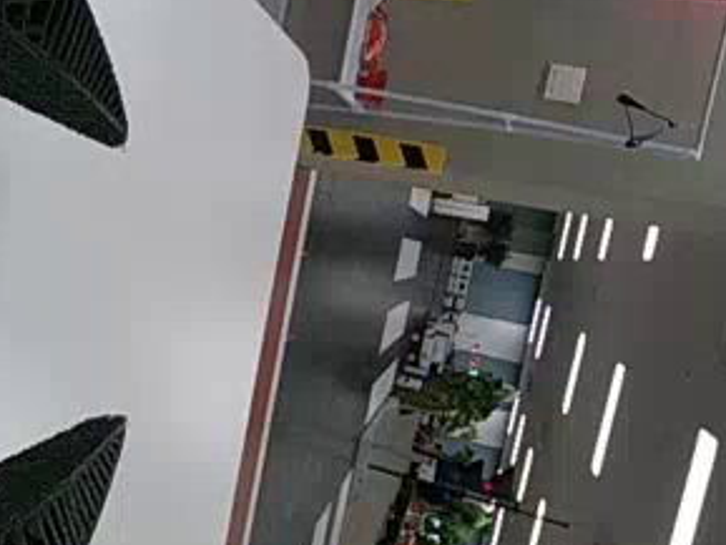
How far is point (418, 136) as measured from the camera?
205.0 cm

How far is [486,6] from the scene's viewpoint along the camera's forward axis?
1.99 m

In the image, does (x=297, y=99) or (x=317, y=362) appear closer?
(x=297, y=99)

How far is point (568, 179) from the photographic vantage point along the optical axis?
1943 mm

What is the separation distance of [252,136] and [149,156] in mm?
145

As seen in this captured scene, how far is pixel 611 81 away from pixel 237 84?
180.9cm

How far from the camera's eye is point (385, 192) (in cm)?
533.9

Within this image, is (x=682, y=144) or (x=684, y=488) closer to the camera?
(x=682, y=144)

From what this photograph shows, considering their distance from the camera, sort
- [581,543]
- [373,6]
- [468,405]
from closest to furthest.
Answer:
[373,6], [581,543], [468,405]

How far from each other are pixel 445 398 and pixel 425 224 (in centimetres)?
285.9

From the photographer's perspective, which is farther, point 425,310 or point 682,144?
point 425,310

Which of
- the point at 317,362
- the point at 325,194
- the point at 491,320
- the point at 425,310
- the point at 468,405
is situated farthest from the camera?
the point at 491,320

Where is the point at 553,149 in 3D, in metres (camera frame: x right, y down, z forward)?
(0.671, -0.434, 1.946)

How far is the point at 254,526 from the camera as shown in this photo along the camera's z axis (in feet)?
11.77

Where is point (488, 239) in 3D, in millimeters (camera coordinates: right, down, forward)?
(2847, -742, 12544)

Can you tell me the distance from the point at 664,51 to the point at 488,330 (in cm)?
1099.6

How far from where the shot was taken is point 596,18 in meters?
1.91

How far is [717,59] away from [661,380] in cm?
380.5

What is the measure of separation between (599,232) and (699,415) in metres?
5.16

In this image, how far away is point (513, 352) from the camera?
12439mm

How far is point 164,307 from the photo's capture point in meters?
0.41

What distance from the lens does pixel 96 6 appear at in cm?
29.1

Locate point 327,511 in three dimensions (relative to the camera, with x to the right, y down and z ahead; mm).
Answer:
(-377, 2528, 5701)
